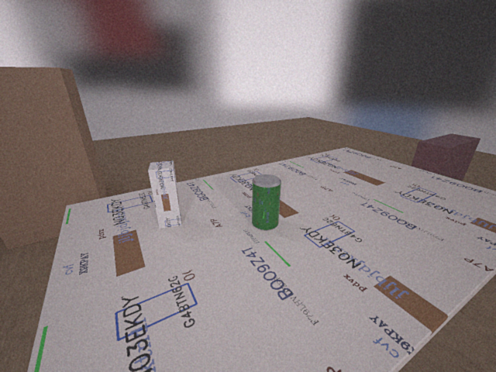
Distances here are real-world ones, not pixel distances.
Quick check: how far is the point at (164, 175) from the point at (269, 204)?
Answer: 24.0cm
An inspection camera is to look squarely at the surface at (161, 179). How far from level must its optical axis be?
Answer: 0 deg
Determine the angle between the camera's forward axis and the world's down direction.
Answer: 65 deg
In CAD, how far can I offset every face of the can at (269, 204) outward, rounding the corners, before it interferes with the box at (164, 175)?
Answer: 17.4cm
